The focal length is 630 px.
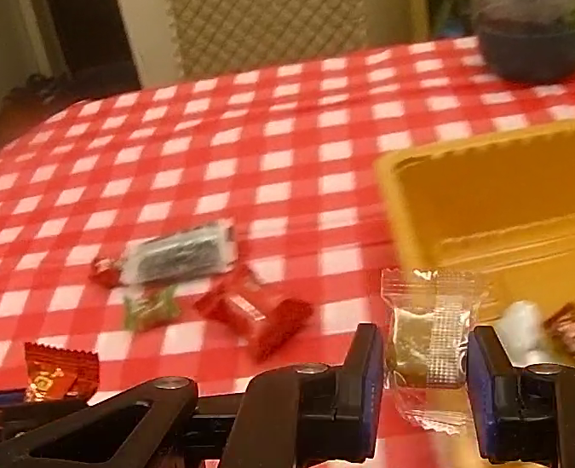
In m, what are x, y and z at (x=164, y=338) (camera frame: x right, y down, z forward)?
(-0.084, 0.069, 0.419)

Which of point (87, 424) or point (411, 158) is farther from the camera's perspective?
point (411, 158)

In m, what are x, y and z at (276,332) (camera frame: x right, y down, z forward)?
(-0.008, 0.060, 0.385)

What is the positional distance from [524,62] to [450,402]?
0.539m

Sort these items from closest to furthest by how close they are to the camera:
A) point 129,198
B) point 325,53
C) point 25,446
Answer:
point 25,446
point 129,198
point 325,53

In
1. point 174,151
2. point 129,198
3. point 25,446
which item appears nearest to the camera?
point 25,446

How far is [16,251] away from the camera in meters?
0.550

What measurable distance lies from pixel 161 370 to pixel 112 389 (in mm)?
35

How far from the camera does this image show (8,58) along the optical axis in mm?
2905

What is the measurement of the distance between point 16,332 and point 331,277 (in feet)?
0.812

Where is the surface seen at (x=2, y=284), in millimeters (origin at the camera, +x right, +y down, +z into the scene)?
(-247, 45, 508)

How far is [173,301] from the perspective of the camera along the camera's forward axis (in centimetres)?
43.0

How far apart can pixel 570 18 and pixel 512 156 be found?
0.245 metres

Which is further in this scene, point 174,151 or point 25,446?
point 174,151

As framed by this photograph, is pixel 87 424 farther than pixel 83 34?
No

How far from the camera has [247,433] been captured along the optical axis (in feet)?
0.265

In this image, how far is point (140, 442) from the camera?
78 millimetres

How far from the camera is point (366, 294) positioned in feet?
1.341

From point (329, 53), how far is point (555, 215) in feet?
3.125

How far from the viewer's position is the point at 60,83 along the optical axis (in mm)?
3152

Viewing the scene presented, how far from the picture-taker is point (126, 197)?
583 mm

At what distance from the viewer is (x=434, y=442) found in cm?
30.8

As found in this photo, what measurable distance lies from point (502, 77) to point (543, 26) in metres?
0.074
